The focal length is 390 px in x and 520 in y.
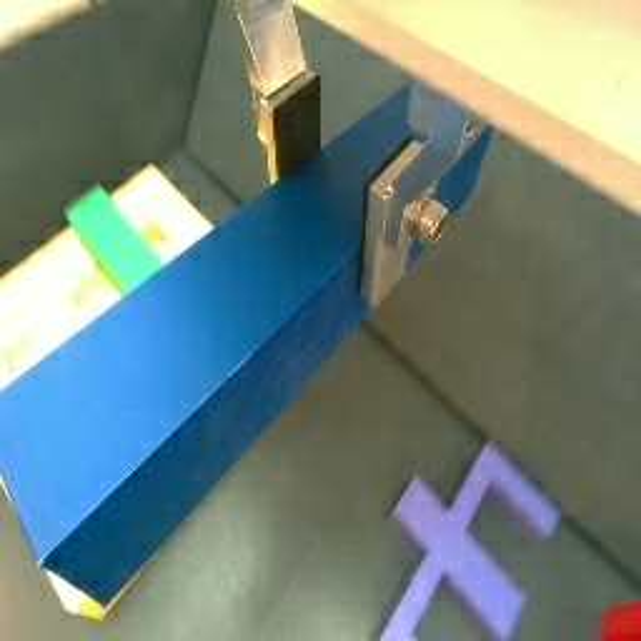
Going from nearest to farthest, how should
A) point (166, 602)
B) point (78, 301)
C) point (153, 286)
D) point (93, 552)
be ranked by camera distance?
point (93, 552), point (153, 286), point (166, 602), point (78, 301)

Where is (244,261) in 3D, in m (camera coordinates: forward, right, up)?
(0.116, -0.021, 0.013)

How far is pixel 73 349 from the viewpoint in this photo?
0.318 ft

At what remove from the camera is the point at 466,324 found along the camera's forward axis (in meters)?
0.366

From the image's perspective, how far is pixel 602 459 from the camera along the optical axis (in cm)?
32.3

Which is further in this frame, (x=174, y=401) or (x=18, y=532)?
(x=18, y=532)

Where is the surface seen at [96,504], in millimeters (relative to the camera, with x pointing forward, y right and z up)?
(79, -44, -28)

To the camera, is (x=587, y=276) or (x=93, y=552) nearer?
(x=93, y=552)

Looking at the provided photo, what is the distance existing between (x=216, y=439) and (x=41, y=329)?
1.069 ft

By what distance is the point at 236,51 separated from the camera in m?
0.466

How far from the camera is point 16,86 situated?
37.0 centimetres

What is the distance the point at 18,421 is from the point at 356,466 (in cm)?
30.0

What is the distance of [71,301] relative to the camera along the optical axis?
358mm

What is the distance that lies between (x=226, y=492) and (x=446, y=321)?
0.235 metres

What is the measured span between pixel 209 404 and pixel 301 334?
0.108 feet

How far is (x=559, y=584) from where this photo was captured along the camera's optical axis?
0.322 meters

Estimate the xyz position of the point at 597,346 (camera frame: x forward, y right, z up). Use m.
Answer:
(0.318, 0.233, -0.016)

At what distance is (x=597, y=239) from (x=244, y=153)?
1.203 feet

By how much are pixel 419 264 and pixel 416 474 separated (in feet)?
0.492

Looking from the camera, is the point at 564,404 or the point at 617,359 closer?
the point at 617,359

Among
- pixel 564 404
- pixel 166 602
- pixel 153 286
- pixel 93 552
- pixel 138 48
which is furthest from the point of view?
pixel 138 48

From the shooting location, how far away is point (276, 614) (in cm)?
30.2

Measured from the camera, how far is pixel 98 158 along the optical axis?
0.450m
